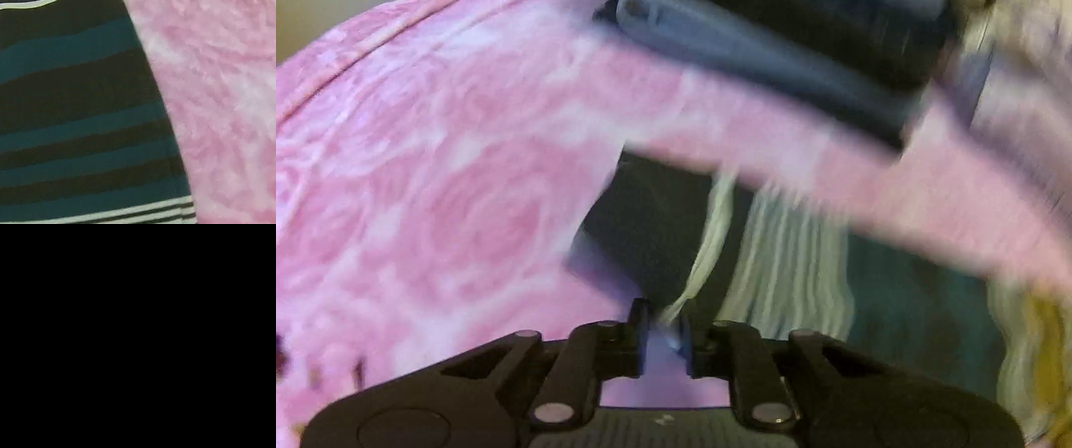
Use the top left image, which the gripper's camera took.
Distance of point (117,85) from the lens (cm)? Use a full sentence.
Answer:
From the lens, point (117,85) is about 19.5 centimeters away.
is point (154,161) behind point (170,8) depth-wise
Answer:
no
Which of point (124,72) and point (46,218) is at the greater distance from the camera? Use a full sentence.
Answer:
Of point (124,72) and point (46,218), the more remote from the camera is point (124,72).
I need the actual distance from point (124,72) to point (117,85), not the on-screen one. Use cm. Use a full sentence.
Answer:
Point (124,72) and point (117,85) sit about 1.1 centimeters from each other.
